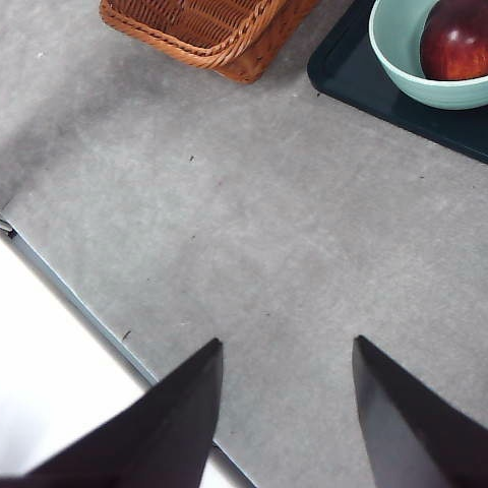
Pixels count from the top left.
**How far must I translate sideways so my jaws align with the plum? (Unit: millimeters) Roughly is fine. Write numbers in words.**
one hundred eleven millimetres to the right

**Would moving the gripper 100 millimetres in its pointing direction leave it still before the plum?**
yes

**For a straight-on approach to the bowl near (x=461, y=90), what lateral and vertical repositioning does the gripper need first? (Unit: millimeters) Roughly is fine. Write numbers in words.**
one hundred three millimetres to the right and fifty-seven millimetres up

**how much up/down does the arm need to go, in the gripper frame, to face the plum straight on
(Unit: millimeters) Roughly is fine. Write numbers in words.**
eighty-seven millimetres up

